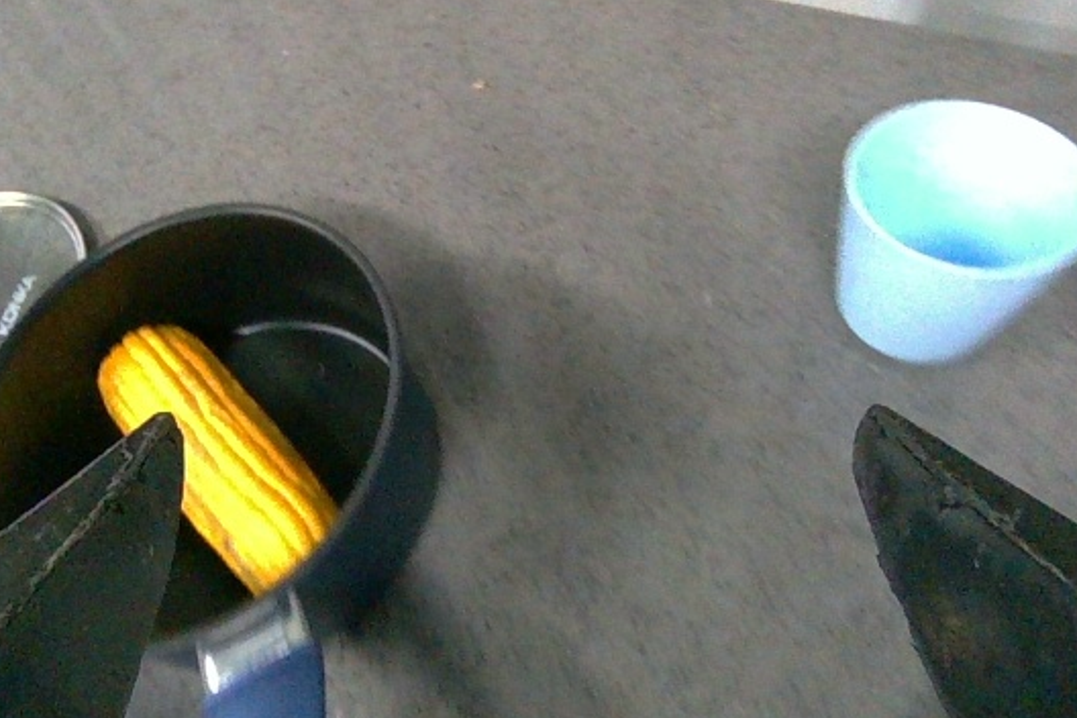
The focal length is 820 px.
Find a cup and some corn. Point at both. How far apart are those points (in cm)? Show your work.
Cup: at (971, 200), depth ≈ 30.4 cm
Corn: at (255, 500), depth ≈ 30.0 cm
Gap across the image ≈ 29.1 cm
Depth gap = 30.4 − 30.0 = 0.4 cm
Total distance = √(gap across the image² + depth gap²) = √(29.1² + 0.4²) = 29.1 cm
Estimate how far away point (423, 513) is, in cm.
32.0
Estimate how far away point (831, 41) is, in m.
0.441
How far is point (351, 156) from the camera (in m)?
0.464
